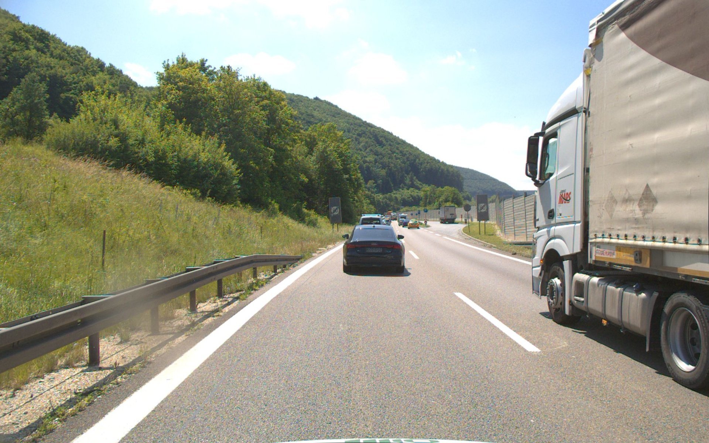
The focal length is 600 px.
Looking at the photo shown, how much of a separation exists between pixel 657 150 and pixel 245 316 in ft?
20.8

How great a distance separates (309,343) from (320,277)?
29.0ft

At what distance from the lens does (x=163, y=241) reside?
64.7ft

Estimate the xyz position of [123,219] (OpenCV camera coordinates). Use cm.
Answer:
(-735, 6, 1851)

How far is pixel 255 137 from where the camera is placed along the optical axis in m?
59.5

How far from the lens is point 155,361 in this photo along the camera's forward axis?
652cm

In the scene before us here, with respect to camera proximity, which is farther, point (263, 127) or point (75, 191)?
point (263, 127)

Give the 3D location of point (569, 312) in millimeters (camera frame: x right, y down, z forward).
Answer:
(3204, 1378, 9138)

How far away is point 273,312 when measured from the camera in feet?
33.5

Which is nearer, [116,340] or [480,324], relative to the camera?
[116,340]

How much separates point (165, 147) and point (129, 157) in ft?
10.2

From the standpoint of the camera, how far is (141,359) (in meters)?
6.66

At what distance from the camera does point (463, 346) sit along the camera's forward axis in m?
7.43

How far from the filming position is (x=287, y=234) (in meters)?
40.3

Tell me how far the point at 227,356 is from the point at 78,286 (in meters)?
5.59

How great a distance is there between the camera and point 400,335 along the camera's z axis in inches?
318

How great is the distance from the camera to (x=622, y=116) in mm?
7064

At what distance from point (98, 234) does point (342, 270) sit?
23.2ft

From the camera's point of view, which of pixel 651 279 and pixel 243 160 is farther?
pixel 243 160

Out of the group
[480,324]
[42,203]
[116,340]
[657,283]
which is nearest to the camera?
[657,283]

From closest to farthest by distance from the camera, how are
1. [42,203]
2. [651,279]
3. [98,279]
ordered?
[651,279], [98,279], [42,203]

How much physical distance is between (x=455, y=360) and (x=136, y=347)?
3.91m

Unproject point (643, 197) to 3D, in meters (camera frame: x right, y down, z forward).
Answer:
(3.13, -0.21, 6.59)
